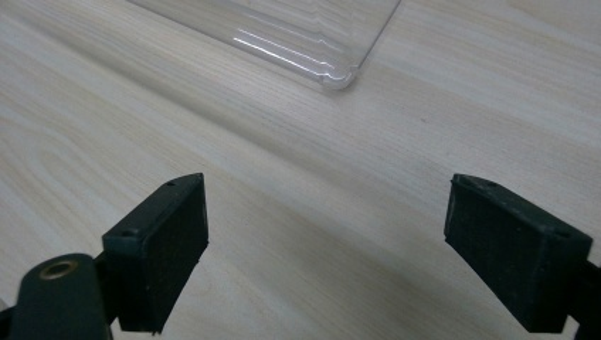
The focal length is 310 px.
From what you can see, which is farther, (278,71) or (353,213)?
(278,71)

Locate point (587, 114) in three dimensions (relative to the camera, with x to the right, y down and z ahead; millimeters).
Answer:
(118, -23, 125)

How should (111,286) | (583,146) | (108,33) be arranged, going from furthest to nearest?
(108,33) > (583,146) > (111,286)

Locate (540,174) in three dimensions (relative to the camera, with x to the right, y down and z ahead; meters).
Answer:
(0.096, 0.002, 0.122)

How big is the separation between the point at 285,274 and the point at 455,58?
12.4 centimetres

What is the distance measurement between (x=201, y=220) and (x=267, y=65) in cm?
9.8

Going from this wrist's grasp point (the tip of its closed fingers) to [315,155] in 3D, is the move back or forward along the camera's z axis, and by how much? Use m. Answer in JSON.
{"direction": "forward", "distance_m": 0.030}

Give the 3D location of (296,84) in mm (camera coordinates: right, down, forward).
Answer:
(-2, -43, 154)

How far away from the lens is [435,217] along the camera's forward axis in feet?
0.411

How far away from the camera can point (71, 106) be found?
0.582 feet

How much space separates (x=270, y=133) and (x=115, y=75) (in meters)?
0.104

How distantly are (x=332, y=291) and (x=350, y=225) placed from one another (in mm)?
27

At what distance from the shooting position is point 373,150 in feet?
0.451

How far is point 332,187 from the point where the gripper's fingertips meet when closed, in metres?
0.025

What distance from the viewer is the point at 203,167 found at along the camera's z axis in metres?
0.151

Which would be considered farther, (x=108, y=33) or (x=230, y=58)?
(x=108, y=33)

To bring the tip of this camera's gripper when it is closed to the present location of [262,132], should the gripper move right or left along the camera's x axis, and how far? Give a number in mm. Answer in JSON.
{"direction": "left", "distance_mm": 27}

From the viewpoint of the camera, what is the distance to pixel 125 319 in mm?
66

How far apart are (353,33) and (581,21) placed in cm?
10.0

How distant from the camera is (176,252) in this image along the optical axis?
0.076m

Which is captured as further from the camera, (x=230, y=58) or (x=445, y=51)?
(x=230, y=58)

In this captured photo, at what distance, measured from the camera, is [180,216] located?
78 mm

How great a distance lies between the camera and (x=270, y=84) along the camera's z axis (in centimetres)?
15.7

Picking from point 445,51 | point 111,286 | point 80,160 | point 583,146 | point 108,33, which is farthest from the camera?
point 108,33

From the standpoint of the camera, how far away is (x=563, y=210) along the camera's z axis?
0.118m

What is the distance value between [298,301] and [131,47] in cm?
17.1

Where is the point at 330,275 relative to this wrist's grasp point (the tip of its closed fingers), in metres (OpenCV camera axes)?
(0.004, 0.037, 0.014)
